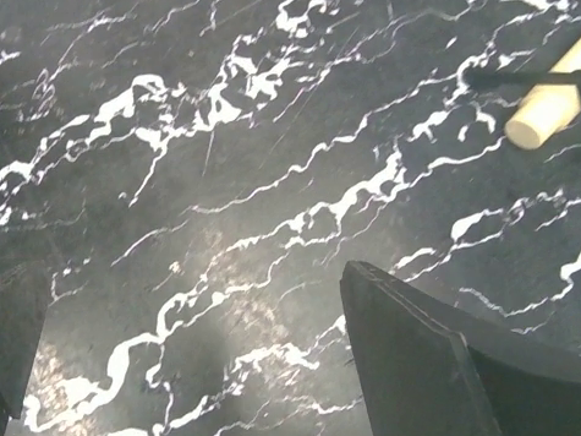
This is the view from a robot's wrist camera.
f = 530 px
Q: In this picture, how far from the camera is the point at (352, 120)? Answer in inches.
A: ~14.5 in
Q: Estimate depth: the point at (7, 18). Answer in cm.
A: ~33.6 cm
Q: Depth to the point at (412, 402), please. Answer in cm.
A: ~10.6 cm
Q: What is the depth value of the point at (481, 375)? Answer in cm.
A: ~8.3 cm
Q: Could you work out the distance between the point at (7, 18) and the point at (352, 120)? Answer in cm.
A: ~24.8 cm
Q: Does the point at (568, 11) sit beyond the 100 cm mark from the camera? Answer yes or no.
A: no
